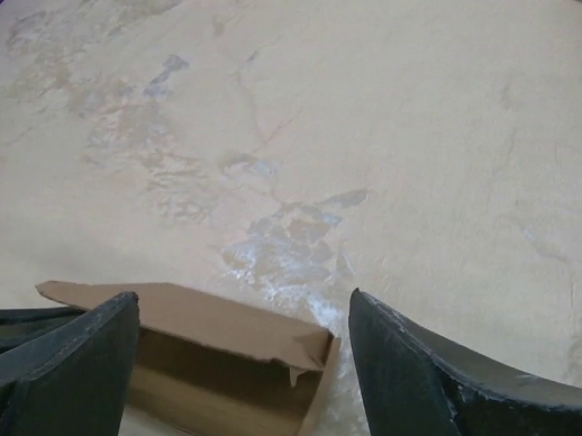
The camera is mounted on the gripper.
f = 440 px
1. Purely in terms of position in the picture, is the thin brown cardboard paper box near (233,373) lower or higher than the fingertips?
Lower.
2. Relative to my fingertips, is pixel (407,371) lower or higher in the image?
Lower.
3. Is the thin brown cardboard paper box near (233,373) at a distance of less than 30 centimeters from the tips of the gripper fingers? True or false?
True.
